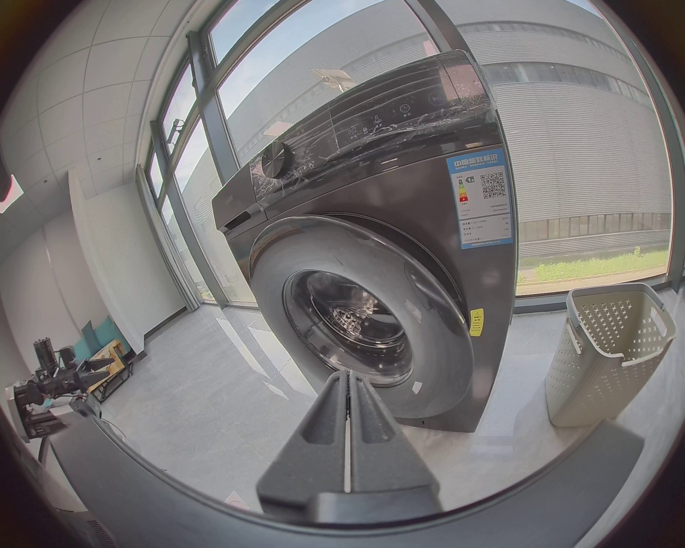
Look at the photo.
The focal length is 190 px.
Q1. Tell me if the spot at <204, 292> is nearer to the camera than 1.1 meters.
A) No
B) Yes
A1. A)

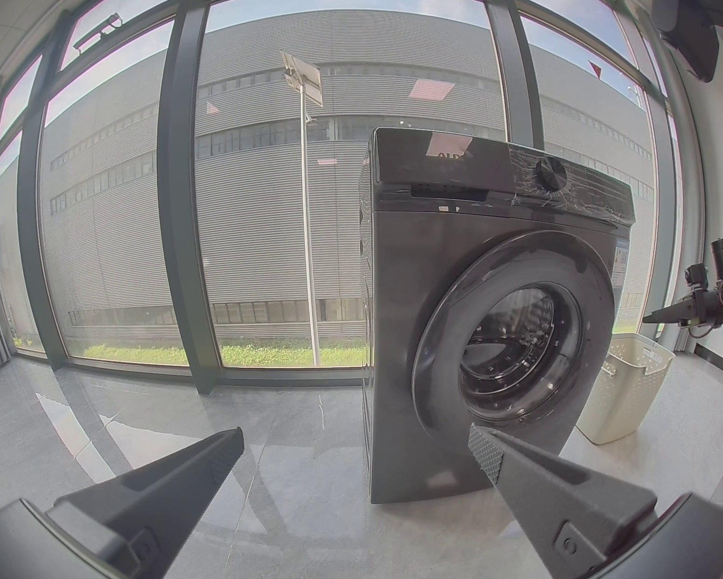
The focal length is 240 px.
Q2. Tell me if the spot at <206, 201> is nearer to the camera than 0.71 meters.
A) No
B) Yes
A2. A)

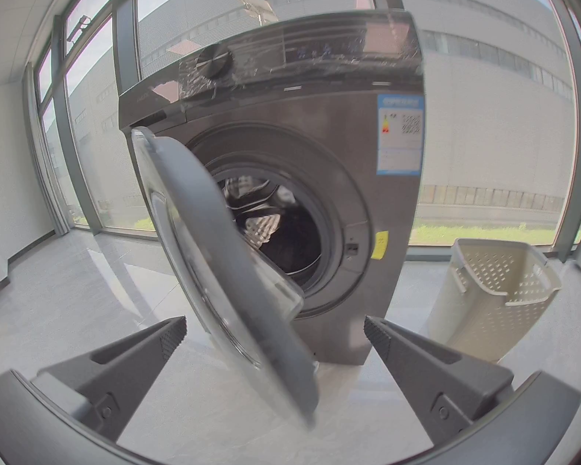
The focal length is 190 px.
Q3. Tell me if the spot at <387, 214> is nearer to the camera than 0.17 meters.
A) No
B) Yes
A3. A)

